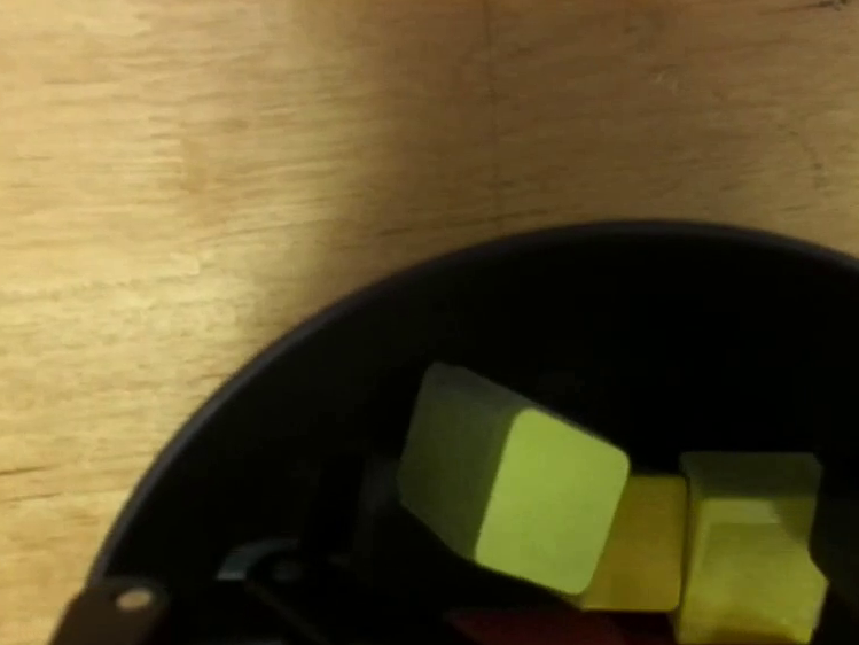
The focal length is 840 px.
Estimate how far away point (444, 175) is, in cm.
17.3
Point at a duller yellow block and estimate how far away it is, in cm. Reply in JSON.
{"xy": [509, 480], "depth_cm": 13.6}
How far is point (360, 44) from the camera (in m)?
0.167
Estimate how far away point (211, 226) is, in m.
0.174
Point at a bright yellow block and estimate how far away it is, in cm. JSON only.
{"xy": [754, 581], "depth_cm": 16.4}
